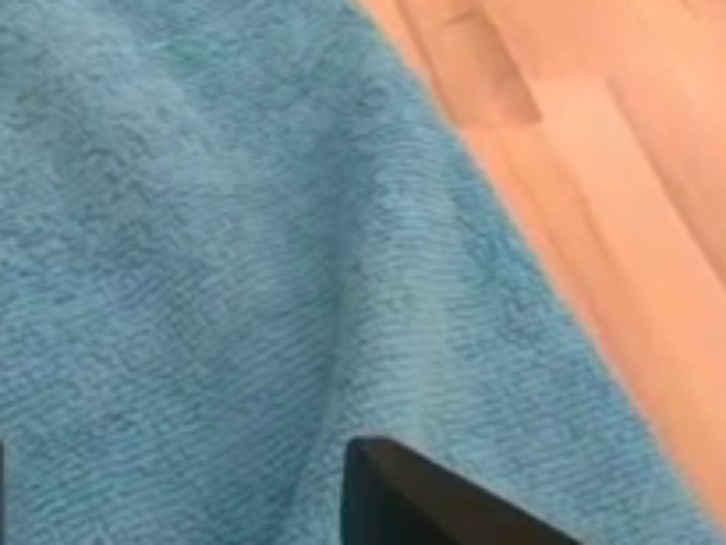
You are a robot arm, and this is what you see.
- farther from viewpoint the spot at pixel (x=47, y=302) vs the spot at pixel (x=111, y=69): The spot at pixel (x=111, y=69)
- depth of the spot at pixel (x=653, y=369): 25.3 cm
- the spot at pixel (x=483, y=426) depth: 22.6 cm
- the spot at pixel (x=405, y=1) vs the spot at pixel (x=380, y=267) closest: The spot at pixel (x=380, y=267)
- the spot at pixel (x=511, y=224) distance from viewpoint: 25.7 cm
